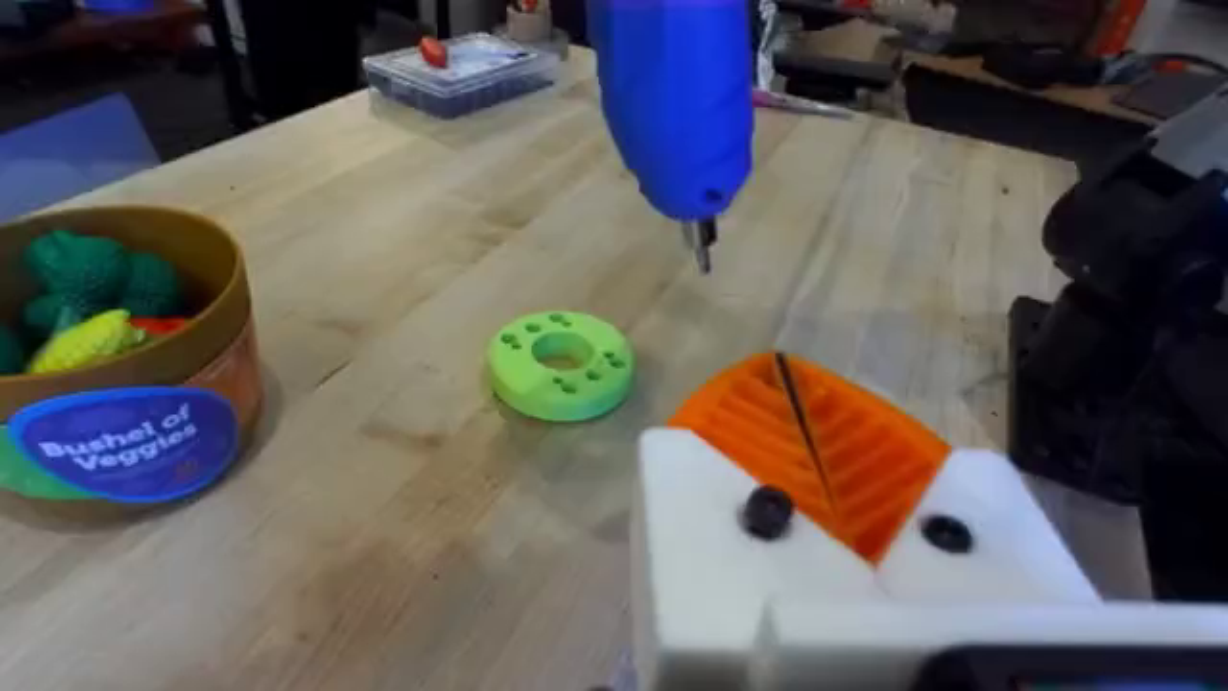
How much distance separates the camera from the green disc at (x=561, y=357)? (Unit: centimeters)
Maybe 44.1 centimeters.
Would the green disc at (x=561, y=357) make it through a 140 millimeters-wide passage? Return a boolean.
true
